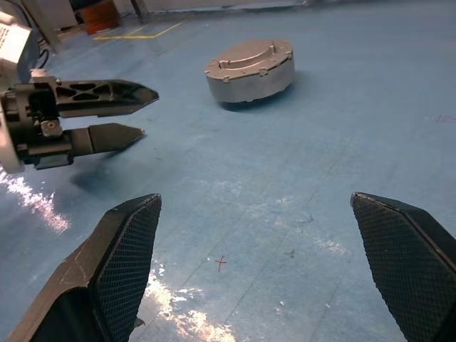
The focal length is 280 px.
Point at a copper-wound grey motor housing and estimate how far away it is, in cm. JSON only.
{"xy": [254, 70], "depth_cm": 28.2}
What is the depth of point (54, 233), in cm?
22.2
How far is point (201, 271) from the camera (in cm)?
17.1
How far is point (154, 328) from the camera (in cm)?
15.0
